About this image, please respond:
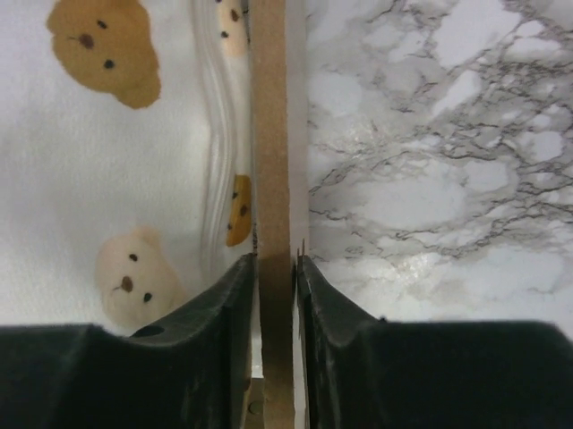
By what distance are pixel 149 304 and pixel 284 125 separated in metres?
0.08

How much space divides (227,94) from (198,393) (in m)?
0.12

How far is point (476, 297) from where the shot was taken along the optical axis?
0.27 metres

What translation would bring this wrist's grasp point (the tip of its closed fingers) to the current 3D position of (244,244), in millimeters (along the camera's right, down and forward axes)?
(-15, -7, 17)

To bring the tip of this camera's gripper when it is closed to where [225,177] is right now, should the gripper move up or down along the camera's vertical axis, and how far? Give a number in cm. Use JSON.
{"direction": "up", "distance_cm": 3.6}

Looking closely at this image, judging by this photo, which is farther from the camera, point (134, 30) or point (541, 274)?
point (541, 274)

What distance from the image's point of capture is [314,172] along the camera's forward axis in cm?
27.0

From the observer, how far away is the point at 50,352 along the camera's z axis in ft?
0.10

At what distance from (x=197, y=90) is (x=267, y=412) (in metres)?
0.13

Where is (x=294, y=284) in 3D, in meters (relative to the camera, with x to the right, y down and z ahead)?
(0.002, 0.026, 0.135)

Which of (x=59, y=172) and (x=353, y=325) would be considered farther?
(x=59, y=172)

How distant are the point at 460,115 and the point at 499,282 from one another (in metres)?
0.13

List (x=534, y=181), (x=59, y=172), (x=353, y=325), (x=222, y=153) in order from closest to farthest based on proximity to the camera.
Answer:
(x=353, y=325) → (x=59, y=172) → (x=222, y=153) → (x=534, y=181)

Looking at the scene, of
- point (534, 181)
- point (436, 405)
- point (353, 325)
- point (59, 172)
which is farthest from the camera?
point (534, 181)

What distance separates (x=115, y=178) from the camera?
0.397 ft

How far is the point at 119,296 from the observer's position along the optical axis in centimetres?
12.1

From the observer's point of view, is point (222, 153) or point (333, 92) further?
point (333, 92)

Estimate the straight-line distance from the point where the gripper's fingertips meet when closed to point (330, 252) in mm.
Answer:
133

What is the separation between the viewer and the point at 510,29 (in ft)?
0.79

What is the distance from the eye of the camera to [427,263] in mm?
269

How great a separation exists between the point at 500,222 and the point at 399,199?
0.07 meters

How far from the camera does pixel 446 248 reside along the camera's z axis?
0.27m

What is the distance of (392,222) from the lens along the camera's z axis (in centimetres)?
26.7

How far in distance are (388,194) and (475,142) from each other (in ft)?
0.24

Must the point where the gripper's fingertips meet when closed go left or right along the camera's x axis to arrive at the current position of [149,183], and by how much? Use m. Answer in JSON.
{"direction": "left", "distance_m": 0.046}

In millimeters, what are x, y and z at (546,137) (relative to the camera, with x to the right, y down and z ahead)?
(183, -57, 246)

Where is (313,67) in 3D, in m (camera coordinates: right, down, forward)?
(0.018, -0.111, 0.258)
